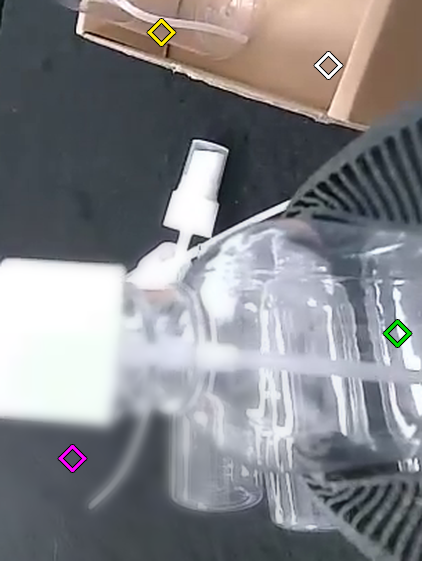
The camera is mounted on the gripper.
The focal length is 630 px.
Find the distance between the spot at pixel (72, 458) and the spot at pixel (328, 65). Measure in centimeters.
Best guess: 29.6 centimetres.
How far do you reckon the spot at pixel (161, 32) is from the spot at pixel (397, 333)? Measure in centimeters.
It comes to 22.9 centimetres.
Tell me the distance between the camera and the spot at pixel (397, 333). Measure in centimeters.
That's 10.8 centimetres.
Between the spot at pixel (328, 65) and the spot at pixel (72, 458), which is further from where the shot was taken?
That would be the spot at pixel (72, 458).
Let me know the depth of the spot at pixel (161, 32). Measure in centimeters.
About 29.4 centimetres.
